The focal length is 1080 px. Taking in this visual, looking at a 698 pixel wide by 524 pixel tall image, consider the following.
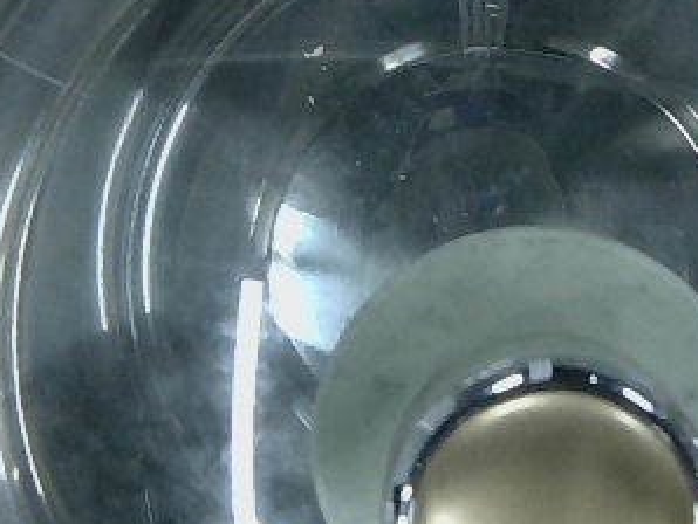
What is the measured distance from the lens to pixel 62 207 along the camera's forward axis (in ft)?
0.71

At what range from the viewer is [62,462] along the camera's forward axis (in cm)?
22.9

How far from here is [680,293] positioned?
16.5 cm

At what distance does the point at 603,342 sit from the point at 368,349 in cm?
3.6

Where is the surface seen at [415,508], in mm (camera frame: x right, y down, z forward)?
(9, 33, 148)

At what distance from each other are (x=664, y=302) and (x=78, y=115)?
11.5cm

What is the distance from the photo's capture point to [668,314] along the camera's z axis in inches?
6.43

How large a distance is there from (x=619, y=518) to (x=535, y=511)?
0.01 m

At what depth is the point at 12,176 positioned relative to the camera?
0.21 m

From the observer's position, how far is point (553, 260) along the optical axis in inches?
6.38

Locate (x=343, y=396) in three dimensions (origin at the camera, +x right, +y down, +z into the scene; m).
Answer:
(-0.001, 0.021, 0.171)

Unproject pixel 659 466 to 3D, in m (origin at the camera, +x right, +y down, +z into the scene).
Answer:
(0.041, 0.027, 0.143)

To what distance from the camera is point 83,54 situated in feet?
0.67

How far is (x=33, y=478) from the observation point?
0.743ft

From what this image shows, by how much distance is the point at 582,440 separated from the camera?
5.63 inches
